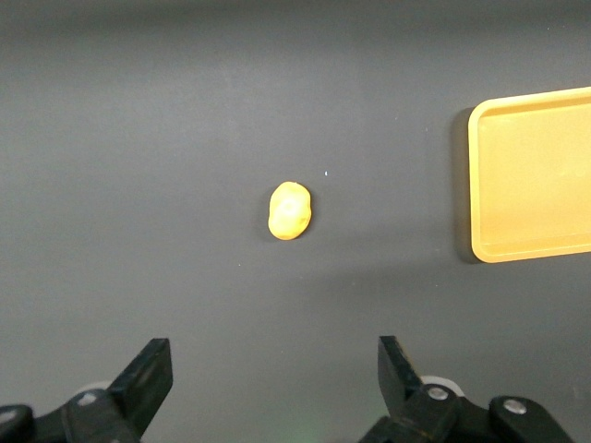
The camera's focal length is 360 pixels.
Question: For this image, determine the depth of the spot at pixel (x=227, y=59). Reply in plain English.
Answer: The spot at pixel (x=227, y=59) has a depth from the camera of 0.568 metres.

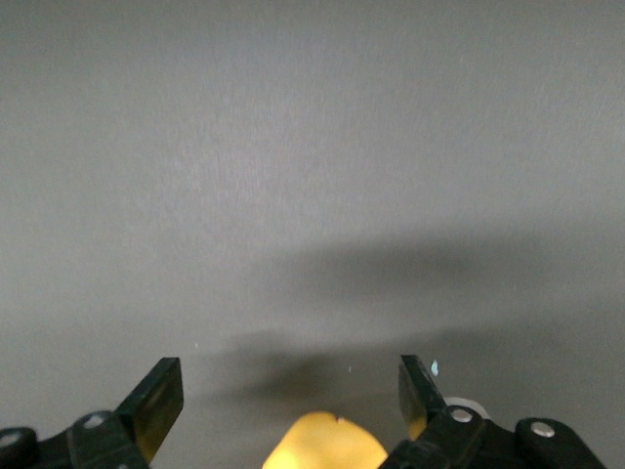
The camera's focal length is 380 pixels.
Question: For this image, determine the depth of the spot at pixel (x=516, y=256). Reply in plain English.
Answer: The spot at pixel (x=516, y=256) has a depth from the camera of 0.192 metres.

